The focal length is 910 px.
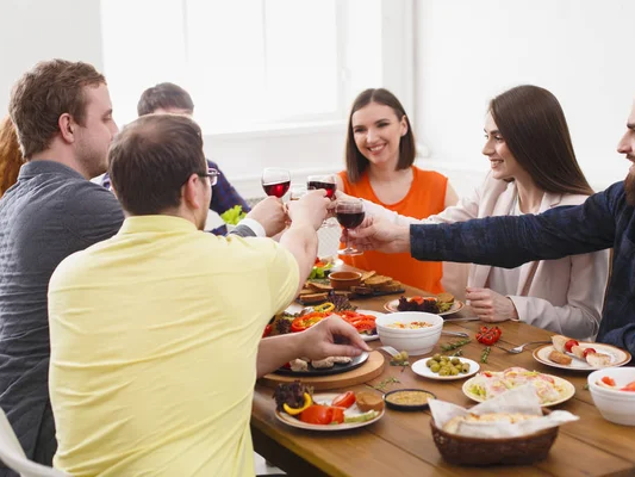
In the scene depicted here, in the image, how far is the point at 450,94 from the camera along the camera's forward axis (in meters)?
5.70

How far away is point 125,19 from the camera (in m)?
5.41

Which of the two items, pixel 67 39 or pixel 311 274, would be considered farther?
pixel 67 39

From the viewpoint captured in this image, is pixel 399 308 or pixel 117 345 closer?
pixel 117 345

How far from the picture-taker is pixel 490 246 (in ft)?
9.71

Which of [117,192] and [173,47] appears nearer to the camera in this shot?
[117,192]

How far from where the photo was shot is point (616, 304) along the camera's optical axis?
2.65m

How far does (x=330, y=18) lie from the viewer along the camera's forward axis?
600 centimetres

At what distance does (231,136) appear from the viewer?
5556 millimetres

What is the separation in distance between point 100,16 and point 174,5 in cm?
78

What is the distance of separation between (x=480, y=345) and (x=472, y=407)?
0.62m

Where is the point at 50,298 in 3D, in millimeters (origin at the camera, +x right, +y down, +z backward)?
(-547, 123, -1853)

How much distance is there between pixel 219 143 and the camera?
555 cm

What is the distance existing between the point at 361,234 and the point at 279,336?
1.00 metres

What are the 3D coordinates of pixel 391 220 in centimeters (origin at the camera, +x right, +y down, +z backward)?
(29, -7, -352)

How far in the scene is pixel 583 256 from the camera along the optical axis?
2955mm

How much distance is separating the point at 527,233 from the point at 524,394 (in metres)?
1.23

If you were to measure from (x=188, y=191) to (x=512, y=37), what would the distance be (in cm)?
371

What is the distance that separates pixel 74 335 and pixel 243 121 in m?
4.20

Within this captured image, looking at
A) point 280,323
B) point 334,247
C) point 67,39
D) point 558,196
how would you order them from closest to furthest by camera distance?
point 280,323, point 558,196, point 67,39, point 334,247

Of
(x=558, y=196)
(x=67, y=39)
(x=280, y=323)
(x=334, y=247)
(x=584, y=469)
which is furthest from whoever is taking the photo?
(x=334, y=247)

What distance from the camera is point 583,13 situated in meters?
4.64

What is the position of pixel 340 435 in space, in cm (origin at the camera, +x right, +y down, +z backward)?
(5, 41, -189)
